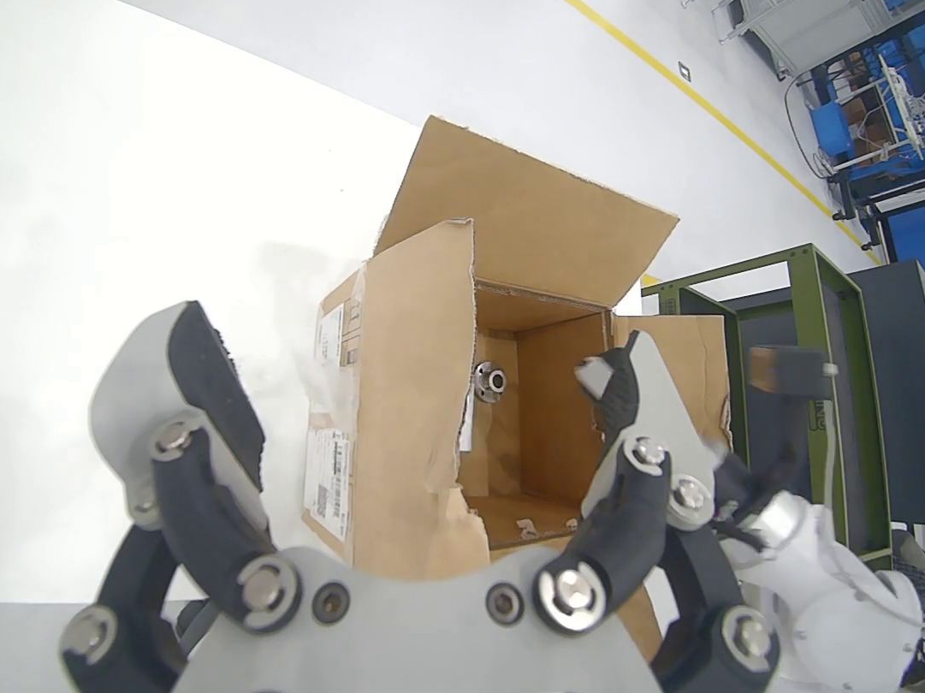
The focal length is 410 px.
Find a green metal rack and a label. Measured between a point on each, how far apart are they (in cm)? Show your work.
Green metal rack: pixel (823, 303), depth ~ 81.6 cm
Label: pixel (329, 447), depth ~ 36.7 cm
Difference across the image ~ 94.8 cm
Depth difference = 81.6 - 36.7 = 44.9 cm
Straight-line distance = sqrt(difference across the image**2 + depth difference**2) = sqrt(94.8**2 + 44.9**2) = 104.9 cm
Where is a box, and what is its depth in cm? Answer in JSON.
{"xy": [503, 259], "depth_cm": 38.0}
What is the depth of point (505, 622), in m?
0.058
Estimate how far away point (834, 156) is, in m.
3.663
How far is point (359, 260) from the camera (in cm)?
51.0
